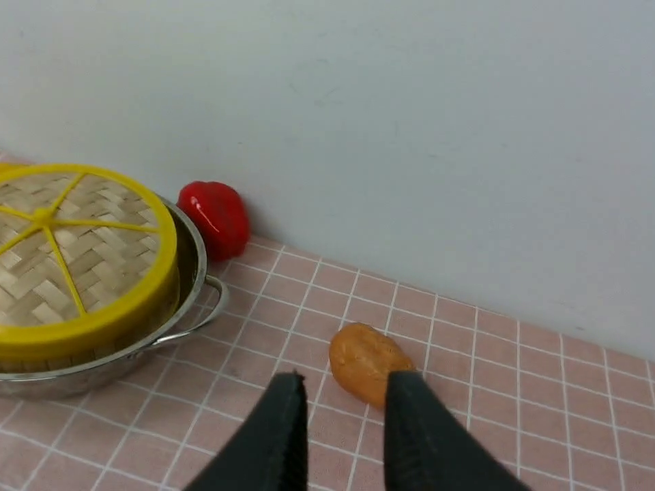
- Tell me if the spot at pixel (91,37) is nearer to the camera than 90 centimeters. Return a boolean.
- true
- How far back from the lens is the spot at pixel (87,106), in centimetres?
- 73.2 centimeters
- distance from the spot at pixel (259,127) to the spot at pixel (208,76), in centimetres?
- 7.5 centimeters
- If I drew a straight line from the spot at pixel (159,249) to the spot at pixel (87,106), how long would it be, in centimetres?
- 26.6 centimeters
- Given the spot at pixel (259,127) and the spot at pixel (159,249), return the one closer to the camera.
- the spot at pixel (159,249)
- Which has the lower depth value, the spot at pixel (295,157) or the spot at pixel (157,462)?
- the spot at pixel (157,462)
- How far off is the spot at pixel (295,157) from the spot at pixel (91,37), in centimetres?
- 25.5 centimeters
